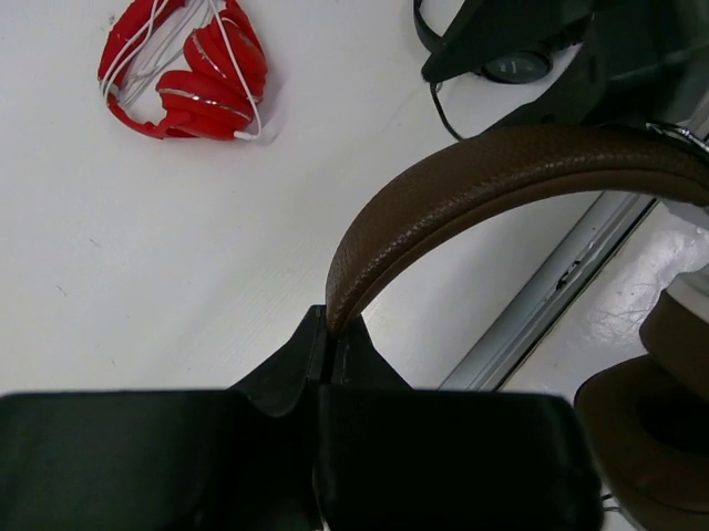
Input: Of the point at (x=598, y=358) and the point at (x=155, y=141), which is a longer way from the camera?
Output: The point at (x=155, y=141)
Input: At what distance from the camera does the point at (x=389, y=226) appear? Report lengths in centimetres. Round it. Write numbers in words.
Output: Eleven centimetres
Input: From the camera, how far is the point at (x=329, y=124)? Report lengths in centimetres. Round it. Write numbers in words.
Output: Forty-five centimetres
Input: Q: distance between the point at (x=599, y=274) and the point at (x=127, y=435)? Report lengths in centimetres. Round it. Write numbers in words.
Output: Forty-four centimetres
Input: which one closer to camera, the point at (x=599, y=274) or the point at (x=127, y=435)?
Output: The point at (x=127, y=435)
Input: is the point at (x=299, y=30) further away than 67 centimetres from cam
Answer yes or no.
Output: No
